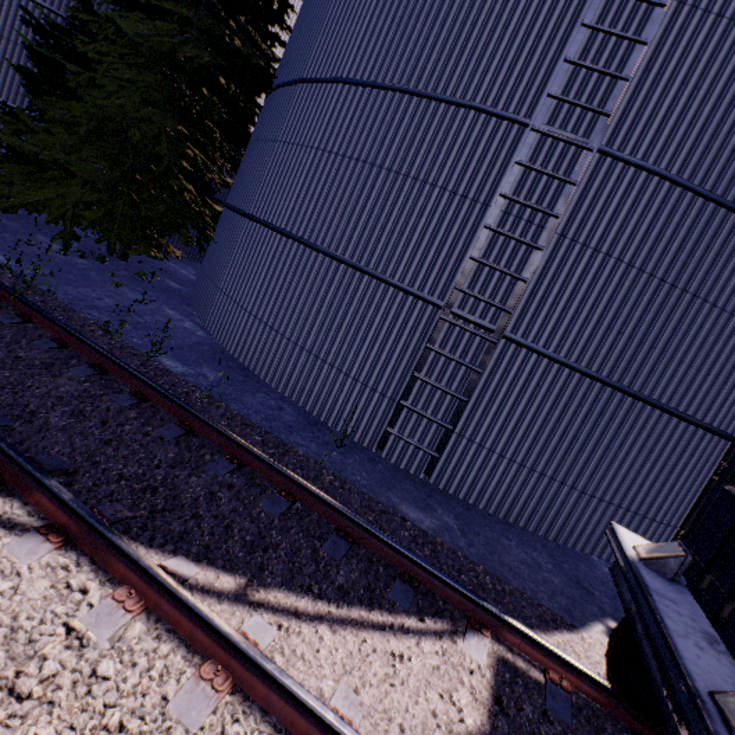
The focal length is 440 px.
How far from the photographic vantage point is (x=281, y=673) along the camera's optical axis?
2.88 meters

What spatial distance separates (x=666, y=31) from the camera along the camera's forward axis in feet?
20.0

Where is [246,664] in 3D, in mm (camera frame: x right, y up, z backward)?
(-766, -1872, -2938)

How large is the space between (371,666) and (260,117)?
40.1 ft

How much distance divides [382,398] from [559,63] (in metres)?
5.93

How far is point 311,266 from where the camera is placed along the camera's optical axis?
329 inches

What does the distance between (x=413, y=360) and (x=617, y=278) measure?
3400 mm

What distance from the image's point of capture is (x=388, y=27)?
25.4 feet

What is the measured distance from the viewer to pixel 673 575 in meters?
3.63

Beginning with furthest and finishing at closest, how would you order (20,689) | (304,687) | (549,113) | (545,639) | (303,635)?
(549,113) > (545,639) > (303,635) > (304,687) > (20,689)

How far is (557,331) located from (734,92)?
13.6ft

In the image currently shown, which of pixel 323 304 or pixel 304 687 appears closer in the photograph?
pixel 304 687

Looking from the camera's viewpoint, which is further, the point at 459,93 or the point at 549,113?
the point at 459,93

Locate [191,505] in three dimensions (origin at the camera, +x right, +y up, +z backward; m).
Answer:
(-1.67, -1.29, -4.30)

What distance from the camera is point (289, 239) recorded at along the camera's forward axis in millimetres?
8742

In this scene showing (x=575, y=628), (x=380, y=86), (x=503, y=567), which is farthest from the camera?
(x=380, y=86)

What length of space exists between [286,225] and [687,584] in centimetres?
808

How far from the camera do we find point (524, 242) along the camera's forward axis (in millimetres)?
6533

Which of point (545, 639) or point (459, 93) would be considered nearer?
point (545, 639)

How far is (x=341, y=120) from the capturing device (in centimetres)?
821

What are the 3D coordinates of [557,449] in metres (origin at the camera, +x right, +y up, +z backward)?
(3.11, -1.32, -7.34)

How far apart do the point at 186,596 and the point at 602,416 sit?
6514mm

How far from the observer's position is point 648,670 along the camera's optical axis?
3017 millimetres
